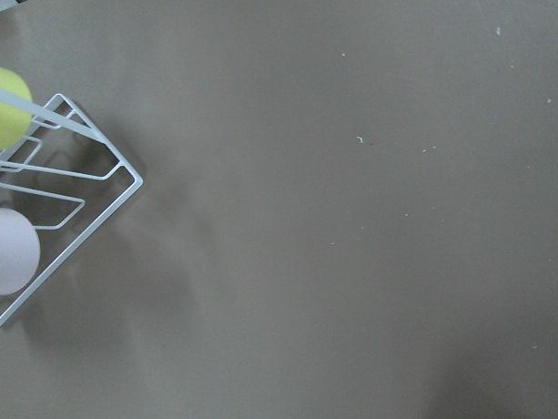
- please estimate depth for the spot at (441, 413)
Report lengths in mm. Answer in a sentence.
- The range from the camera to the spot at (441, 413) is 384 mm.
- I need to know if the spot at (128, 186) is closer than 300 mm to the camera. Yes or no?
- No
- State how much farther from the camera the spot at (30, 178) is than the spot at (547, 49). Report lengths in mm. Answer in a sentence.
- The spot at (30, 178) is more remote from the camera than the spot at (547, 49) by 69 mm.
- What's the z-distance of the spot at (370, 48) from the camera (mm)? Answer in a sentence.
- The spot at (370, 48) lies at roughly 418 mm from the camera.
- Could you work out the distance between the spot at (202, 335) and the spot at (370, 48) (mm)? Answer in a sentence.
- Between the spot at (202, 335) and the spot at (370, 48), the distance is 329 mm.
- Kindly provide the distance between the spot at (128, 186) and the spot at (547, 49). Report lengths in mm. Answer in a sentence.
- From the spot at (128, 186) to the spot at (547, 49) it is 430 mm.
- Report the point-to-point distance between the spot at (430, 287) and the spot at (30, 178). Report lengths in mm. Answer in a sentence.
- The actual distance between the spot at (430, 287) and the spot at (30, 178) is close to 429 mm.
